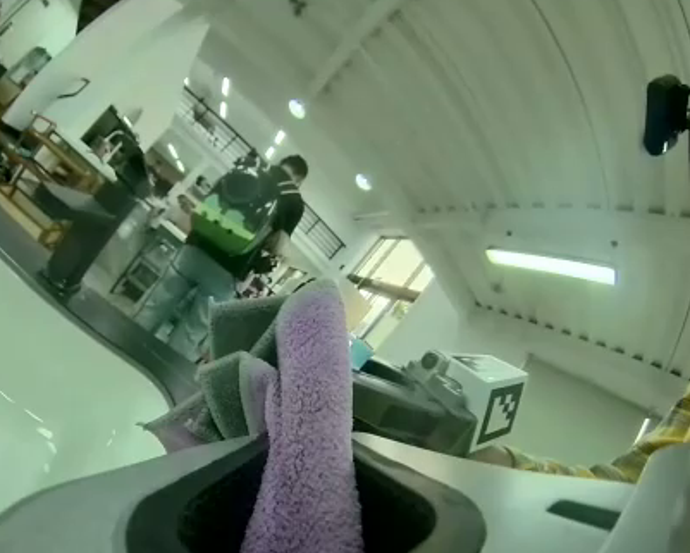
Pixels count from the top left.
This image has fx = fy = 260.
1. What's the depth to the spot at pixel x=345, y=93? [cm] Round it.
255 centimetres
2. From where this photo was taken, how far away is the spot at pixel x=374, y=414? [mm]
175 millimetres
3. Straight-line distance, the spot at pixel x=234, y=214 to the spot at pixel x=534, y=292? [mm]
3432 millimetres
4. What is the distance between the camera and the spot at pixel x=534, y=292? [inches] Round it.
117 inches
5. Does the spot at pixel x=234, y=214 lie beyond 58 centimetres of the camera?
yes
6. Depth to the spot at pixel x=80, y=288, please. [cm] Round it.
25 centimetres
